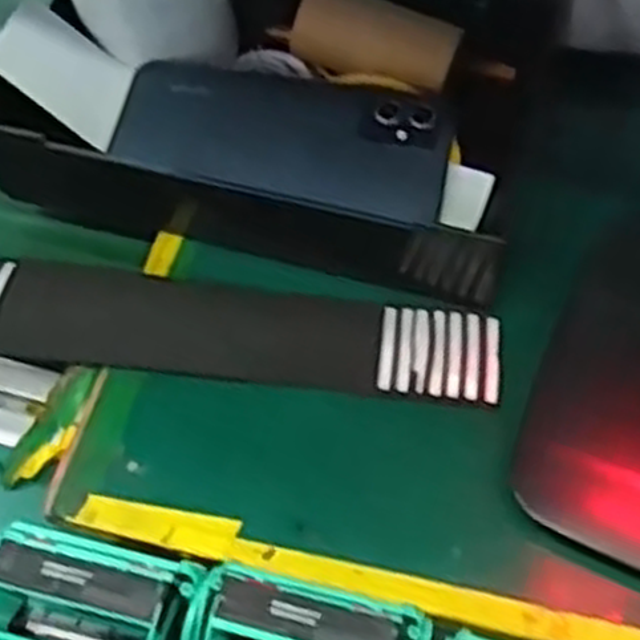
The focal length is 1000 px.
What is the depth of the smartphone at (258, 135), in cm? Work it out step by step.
Edges: (123, 106), (447, 170)
Actual span across the line of sight ≈ 16.1 cm
Apparent span = √((447 - 123)² + (170 - 106)²) = 330 px
Distance = focal length × actual span / apparent span = 1000 × 16.1 / 330 = 48.8 cm
